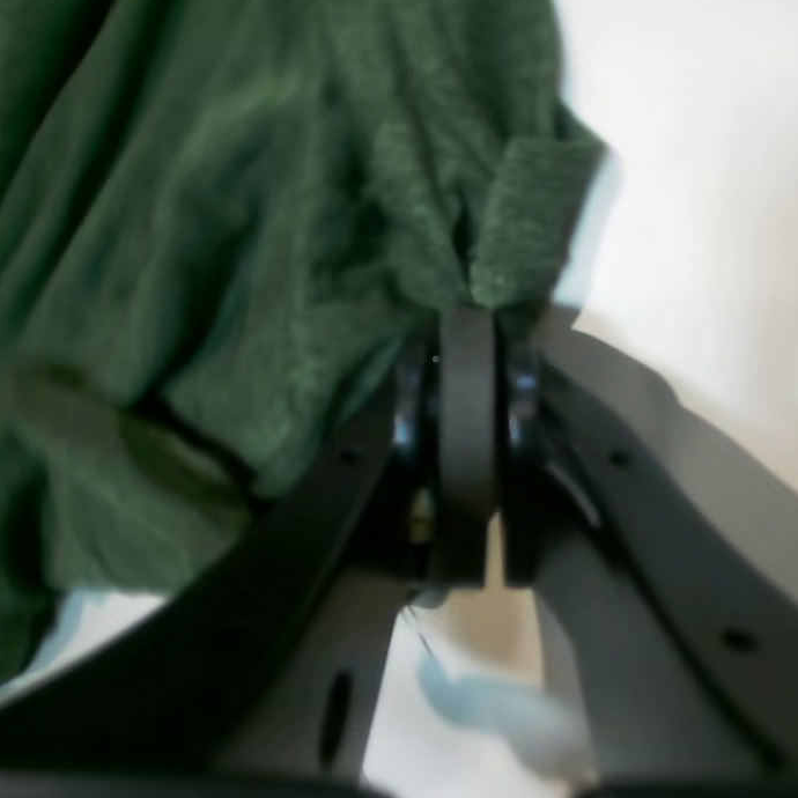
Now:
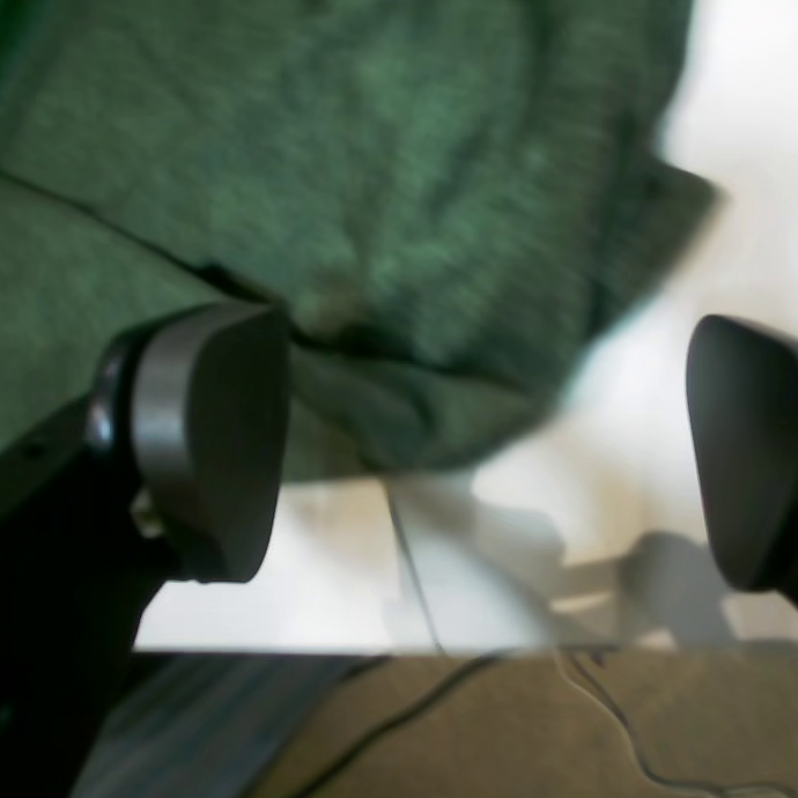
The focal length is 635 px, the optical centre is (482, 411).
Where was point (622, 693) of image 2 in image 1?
out of view
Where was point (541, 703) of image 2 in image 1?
out of view
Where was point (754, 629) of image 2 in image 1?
out of view
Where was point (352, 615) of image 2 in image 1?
out of view
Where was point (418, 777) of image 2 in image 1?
out of view
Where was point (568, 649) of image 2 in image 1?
out of view
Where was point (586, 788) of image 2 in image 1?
out of view
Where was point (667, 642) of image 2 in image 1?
out of view
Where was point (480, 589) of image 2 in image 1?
out of view
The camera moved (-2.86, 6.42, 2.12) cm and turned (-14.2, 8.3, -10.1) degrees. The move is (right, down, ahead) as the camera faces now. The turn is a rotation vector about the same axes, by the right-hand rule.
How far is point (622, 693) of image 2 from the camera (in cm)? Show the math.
In image 1: out of view, so can't triangulate
Estimated depth ≈ 94.5 cm
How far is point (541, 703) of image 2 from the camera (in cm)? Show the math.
In image 1: out of view, so can't triangulate
Estimated depth ≈ 100.5 cm
